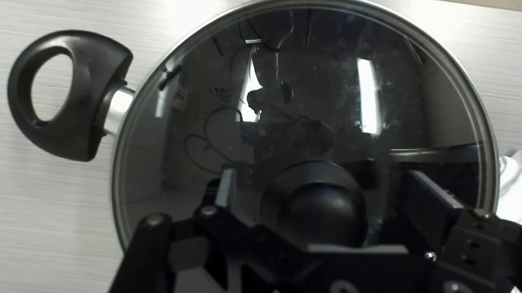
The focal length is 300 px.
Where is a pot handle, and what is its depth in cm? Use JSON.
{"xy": [67, 135], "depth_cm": 18.4}
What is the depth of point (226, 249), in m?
0.097
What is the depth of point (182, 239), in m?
0.109
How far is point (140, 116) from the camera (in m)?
0.193
